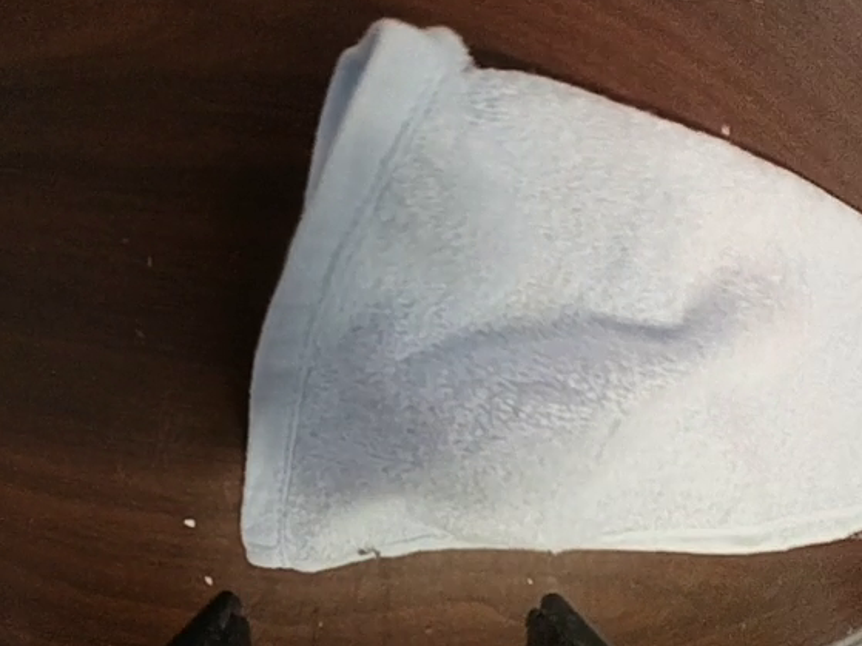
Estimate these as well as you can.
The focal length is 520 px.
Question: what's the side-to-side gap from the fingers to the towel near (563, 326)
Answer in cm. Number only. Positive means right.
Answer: 5.3

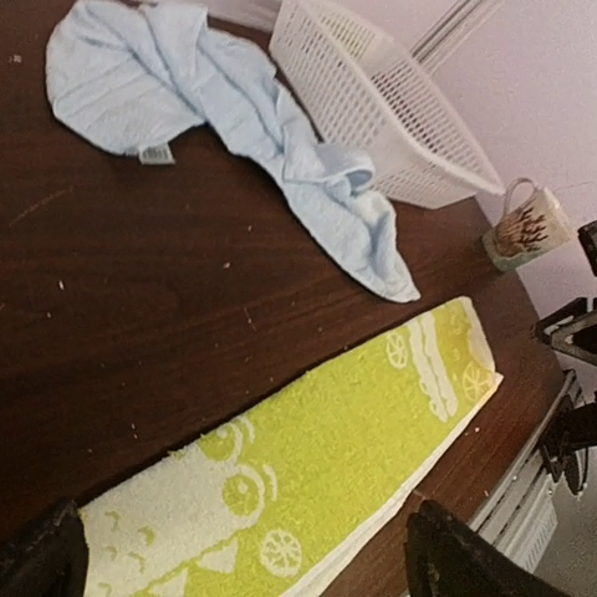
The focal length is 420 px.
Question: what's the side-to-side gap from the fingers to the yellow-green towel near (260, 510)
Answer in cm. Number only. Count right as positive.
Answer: 0.9

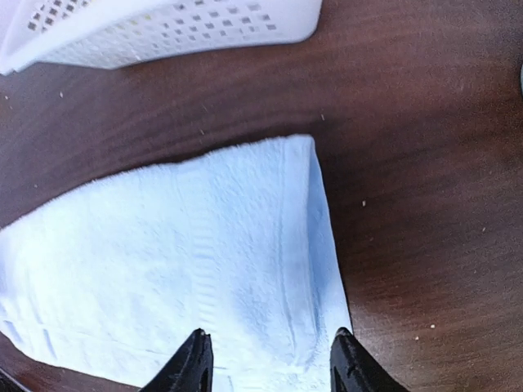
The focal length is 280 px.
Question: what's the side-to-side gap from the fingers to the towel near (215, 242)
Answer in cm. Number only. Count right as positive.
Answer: -3.2

